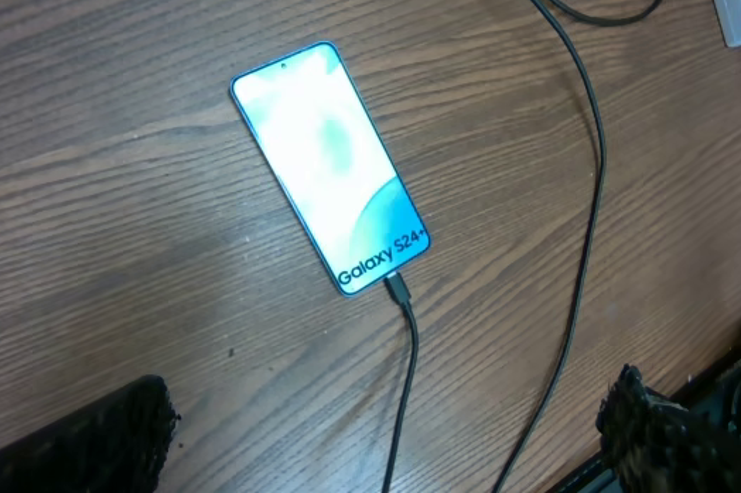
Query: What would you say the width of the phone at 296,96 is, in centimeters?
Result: 7.2
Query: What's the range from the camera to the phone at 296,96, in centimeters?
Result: 29.4
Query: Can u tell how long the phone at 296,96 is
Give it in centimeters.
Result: 15.5
